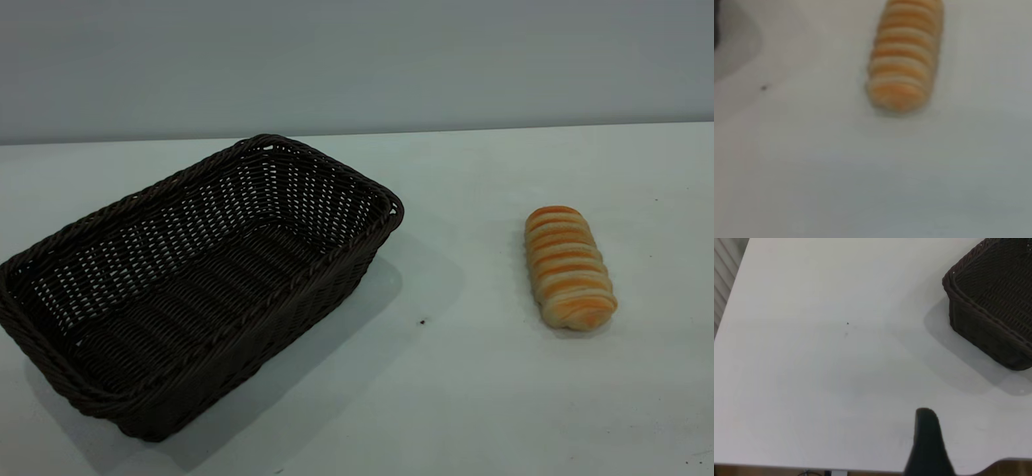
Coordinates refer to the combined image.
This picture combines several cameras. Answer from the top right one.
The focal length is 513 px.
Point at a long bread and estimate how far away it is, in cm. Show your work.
Position in the image: (904, 48)
Edge pixels: (874, 41), (938, 55)
Size in the image = √((938 - 874)² + (55 - 41)²) = 66 px
Actual size ≈ 6.3 cm
Depth = focal length · actual size / size in the image = 513 · 6.3 / 66 = 49.0 cm
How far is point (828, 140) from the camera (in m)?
0.491
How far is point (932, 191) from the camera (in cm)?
46.8
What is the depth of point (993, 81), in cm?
52.4
